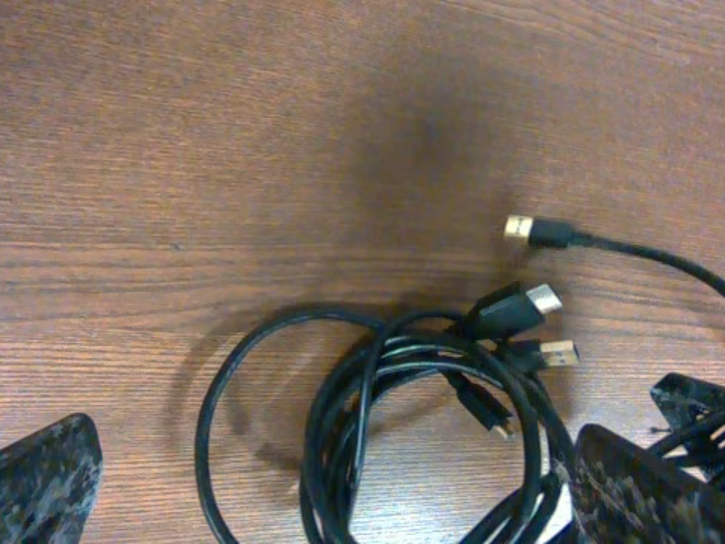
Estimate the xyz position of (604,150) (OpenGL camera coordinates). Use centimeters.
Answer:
(14.1, 7.1, -28.9)

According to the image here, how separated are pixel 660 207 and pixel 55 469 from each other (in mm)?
332

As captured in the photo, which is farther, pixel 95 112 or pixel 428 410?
pixel 428 410

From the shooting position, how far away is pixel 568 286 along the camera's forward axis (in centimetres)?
27.9

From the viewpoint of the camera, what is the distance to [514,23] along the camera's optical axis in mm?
268

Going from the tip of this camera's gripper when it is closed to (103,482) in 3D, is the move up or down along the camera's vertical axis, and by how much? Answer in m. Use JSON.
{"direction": "down", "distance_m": 0.053}

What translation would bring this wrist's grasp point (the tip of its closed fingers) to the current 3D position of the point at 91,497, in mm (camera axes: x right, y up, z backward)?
(-47, -9, 5)

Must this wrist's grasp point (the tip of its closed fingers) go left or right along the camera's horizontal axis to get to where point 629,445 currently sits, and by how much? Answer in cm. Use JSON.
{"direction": "right", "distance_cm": 5.0}

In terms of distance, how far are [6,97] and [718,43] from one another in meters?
0.40

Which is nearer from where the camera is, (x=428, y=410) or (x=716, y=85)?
(x=428, y=410)

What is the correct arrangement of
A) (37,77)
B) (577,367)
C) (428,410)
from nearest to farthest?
(37,77)
(428,410)
(577,367)

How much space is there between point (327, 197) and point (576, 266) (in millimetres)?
150

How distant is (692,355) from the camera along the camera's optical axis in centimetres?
31.1

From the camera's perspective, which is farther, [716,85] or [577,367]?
[716,85]

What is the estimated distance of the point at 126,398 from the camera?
20.0cm

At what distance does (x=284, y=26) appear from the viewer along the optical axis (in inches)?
8.84

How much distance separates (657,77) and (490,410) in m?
0.23

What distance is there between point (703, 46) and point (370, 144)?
0.24 metres

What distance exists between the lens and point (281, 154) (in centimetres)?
22.4

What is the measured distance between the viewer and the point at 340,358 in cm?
23.2

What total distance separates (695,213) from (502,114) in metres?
0.15

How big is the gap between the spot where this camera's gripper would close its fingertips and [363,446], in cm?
12.0

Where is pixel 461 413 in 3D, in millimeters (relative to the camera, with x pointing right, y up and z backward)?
(51, -73, -255)

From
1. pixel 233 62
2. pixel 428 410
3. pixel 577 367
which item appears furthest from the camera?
pixel 577 367

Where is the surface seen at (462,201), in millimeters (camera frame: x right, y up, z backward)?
(52, 36, -256)

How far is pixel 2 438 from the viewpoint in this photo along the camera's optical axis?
7.24 inches

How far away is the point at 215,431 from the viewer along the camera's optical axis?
0.695 ft
